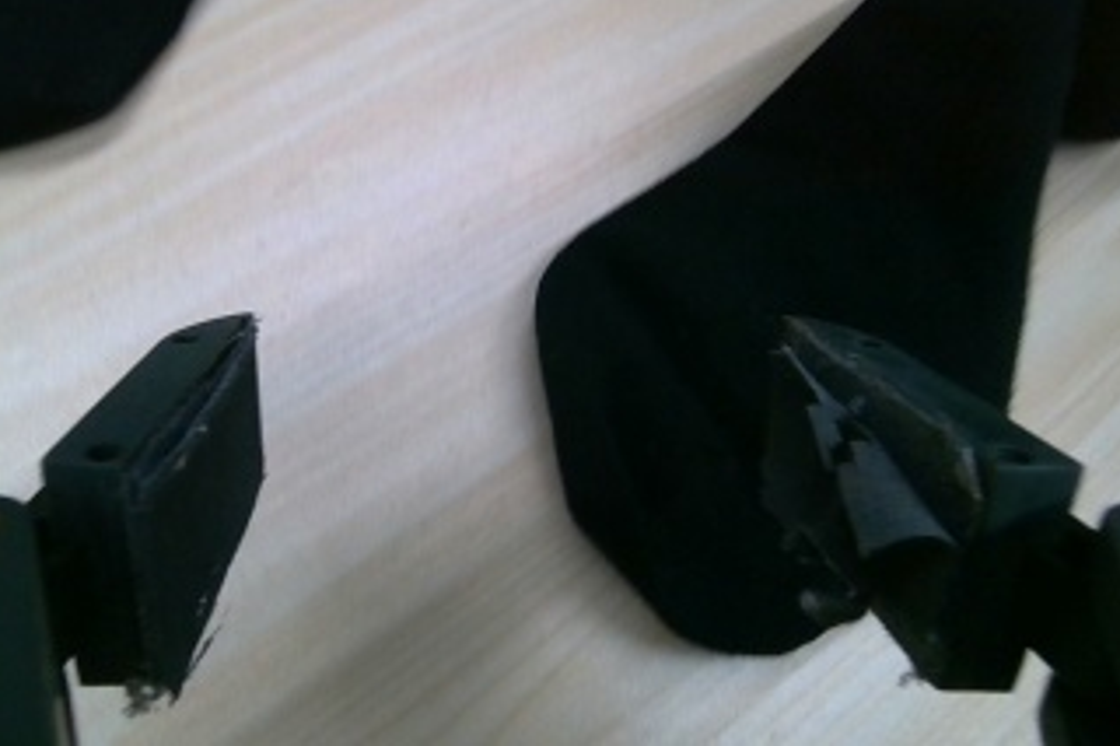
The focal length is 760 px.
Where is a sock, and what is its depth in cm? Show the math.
Location: (845, 218)
Edges: (742, 127), (1014, 353)
Span in the image = √((1014 - 742)² + (353 - 127)²) = 354 px
Real span ≈ 7.6 cm
Distance from the camera = focal length · real span / span in the image = 760 · 7.6 / 354 = 16.3 cm
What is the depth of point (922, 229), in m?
0.169
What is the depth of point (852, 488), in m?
0.080
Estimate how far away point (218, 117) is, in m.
0.166
